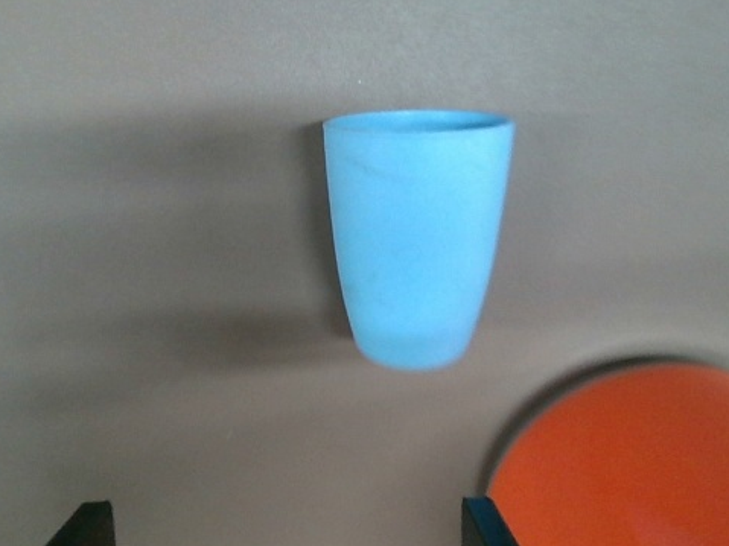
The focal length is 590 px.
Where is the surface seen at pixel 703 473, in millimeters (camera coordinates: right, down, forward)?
(131, 78, 232)

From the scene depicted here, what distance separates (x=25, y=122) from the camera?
10.69 inches

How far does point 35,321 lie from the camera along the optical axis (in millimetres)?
298

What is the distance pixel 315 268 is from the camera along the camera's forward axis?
0.299 metres

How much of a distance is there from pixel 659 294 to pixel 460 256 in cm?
14.1

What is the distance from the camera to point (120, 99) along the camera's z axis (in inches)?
10.71

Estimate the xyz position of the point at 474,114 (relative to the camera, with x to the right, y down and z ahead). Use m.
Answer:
(0.050, -0.073, 0.279)

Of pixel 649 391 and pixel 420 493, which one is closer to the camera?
pixel 649 391

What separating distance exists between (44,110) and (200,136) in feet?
0.243

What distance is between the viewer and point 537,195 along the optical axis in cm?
29.6

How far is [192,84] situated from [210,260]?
8.5 cm

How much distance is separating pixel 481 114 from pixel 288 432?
0.637 ft

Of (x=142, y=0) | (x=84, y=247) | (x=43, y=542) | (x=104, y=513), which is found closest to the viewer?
(x=104, y=513)

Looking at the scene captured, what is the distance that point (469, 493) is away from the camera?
0.341 metres

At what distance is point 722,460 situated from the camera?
0.777ft

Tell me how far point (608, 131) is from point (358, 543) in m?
0.264

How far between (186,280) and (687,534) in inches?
9.45

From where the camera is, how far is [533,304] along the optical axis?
31.1cm

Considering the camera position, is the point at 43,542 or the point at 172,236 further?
the point at 43,542

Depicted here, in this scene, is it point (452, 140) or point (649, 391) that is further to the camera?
point (649, 391)

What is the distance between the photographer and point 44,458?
1.047ft

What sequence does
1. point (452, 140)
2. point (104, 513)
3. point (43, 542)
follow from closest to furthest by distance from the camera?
1. point (104, 513)
2. point (452, 140)
3. point (43, 542)

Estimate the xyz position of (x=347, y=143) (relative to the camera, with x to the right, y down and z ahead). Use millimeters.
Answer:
(-7, -49, 225)
